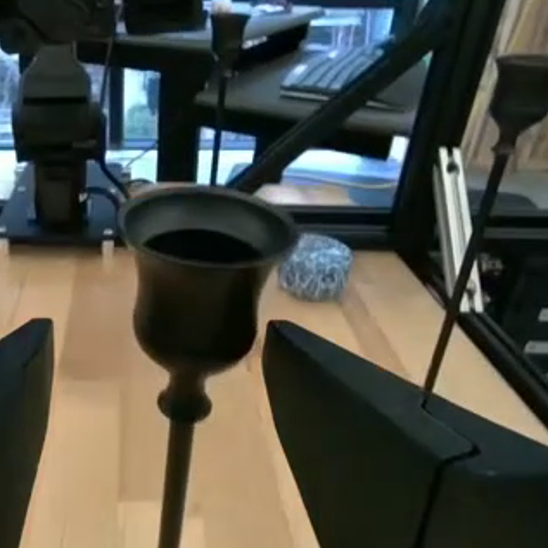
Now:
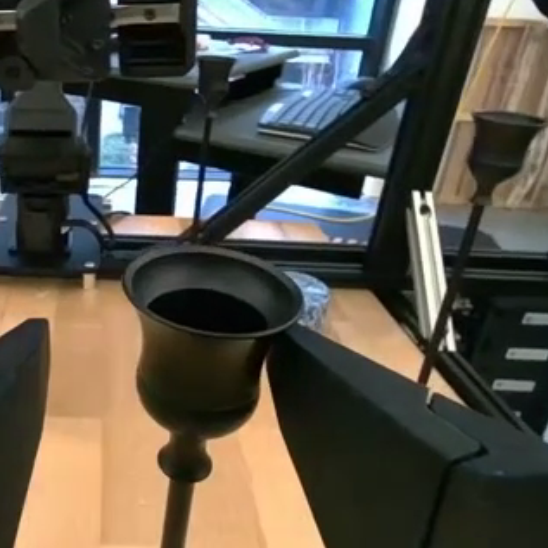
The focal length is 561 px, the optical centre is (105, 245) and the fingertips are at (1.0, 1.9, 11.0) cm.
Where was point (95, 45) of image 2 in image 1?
[99, 3]
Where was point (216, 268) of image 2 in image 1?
[213, 208]
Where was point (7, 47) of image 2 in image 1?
[10, 8]
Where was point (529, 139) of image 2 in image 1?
out of view
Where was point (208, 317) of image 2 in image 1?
[203, 253]
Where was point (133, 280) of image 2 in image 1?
[127, 218]
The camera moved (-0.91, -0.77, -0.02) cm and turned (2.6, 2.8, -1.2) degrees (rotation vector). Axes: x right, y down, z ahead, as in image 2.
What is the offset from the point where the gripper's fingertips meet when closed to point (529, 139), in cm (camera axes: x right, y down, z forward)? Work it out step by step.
Same point in image 1: out of view, so can't triangulate
Estimated depth ≈ 26.8 cm
Right of the camera ≈ 20.6 cm
Down from the camera ≈ -5.2 cm
From the fingertips = (right, down, depth) - fingertips = (20.6, -5.2, 26.8) - (1.0, 1.9, 11.0) = (19.6, -7.1, 15.8) cm
Between the fingers? no
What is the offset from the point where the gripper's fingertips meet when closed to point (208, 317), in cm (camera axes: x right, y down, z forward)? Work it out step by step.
Same point in image 1: (203, 253)
Lens distortion: small
Without the rotation = (203, 253) rotated by (-2.6, -2.8, 1.2) degrees = (175, 280)
Disparity in y = 280 - 317 = -37 px
Pixels from centre = 280 - 245 = 35 px
Depth = (focal length × move down - pixels from centre × move ahead) / disparity = (561 × (-0.77) - 35 × (-0.02)) / (-37) = (-431.97 - (-0.7)) / (-37) = -431.27 / (-37) = 11.7 cm
Right of the camera = (x - centre x) × depth / focal length = (208 - 105) × 11.7 / 561 = 2.1 cm
Down from the camera = (y - centre y) × depth / focal length = (317 - 245) × 11.7 / 561 = 1.5 cm
From the fingertips = (right, down, depth) - fingertips = (2.1, 1.5, 11.7) - (1.0, 1.9, 11.0) = (1.1, -0.4, 0.7) cm
Between the fingers? maybe
